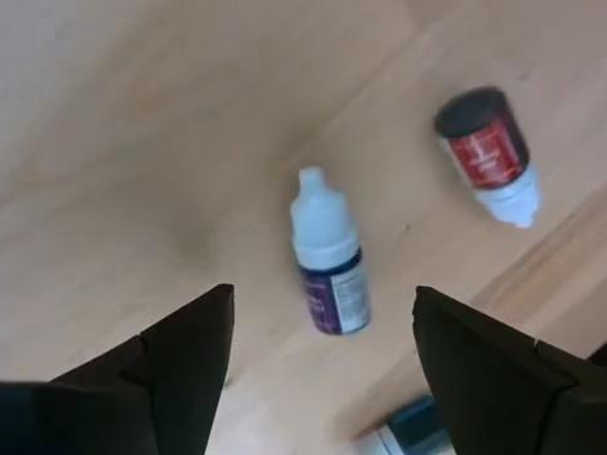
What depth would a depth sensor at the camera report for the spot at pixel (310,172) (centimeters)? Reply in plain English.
Maybe 11.4 centimeters.
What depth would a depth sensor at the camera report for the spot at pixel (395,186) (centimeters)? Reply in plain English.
Maybe 13.0 centimeters.
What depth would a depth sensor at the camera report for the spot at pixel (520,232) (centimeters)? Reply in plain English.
Maybe 15.8 centimeters.
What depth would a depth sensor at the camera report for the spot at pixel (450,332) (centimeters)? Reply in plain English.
Maybe 8.6 centimeters.
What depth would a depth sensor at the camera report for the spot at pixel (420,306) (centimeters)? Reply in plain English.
Maybe 10.3 centimeters.
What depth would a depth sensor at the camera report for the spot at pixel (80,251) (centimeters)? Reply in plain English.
Maybe 10.4 centimeters.
